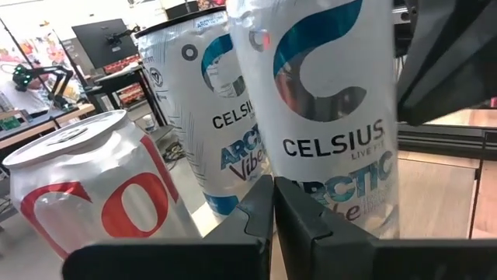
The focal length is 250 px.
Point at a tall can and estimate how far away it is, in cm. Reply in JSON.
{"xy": [313, 43], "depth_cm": 7.8}
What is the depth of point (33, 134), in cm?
200.2
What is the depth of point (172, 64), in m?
0.127
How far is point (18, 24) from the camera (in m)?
3.101
